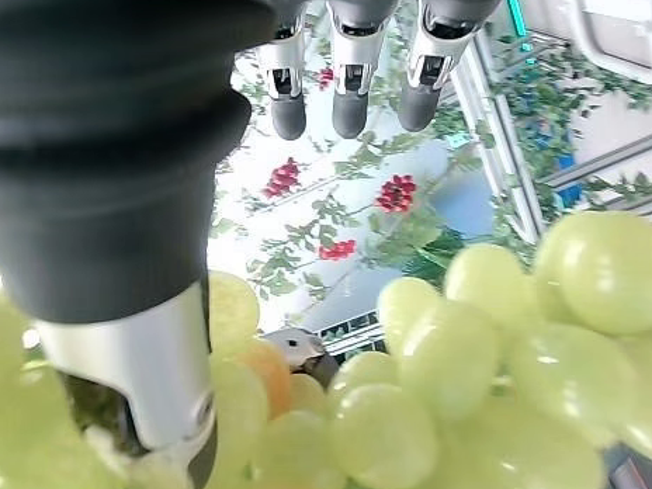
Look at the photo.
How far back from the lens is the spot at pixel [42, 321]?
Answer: 6.2 cm.
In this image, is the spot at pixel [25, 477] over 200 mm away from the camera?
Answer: No.
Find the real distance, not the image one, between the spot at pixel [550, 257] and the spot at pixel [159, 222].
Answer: 9.8 cm.
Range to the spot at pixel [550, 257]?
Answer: 11.7 cm.
